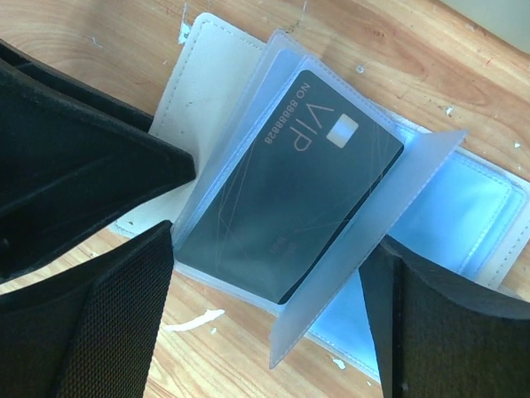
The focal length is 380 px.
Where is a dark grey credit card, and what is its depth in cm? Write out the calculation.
Pixel: (318, 158)
Edge pixels: (231, 283), (354, 106)
Size in pixels = √((354 - 231)² + (283 - 106)²) = 216 px
Real size ≈ 8.8 cm
Distance = focal length · real size / size in pixels = 380 · 8.8 / 216 = 15.5 cm
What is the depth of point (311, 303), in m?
0.149
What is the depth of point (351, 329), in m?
0.169
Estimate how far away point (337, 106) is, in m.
0.145
